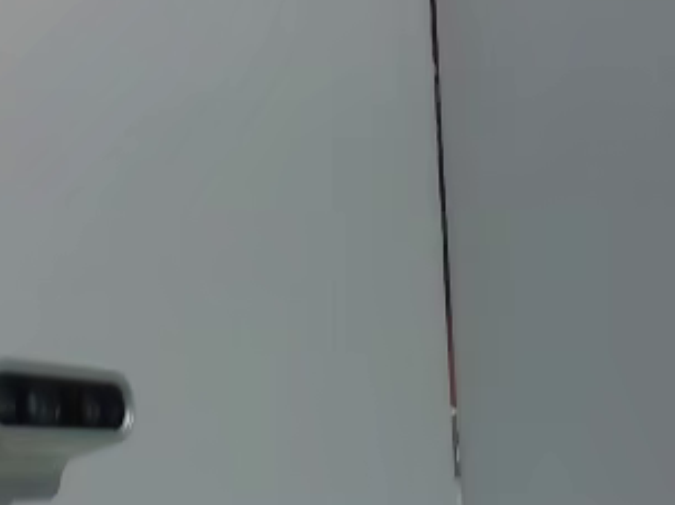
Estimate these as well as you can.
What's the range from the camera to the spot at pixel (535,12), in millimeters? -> 822 millimeters.
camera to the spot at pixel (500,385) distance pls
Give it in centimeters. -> 87.2 centimeters.
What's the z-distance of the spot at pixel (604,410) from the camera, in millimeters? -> 769 millimeters.
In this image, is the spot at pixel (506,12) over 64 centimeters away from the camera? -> Yes.
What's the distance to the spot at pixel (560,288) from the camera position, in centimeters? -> 80.5 centimeters.
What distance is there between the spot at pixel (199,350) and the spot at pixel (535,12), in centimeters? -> 29.4 centimeters.
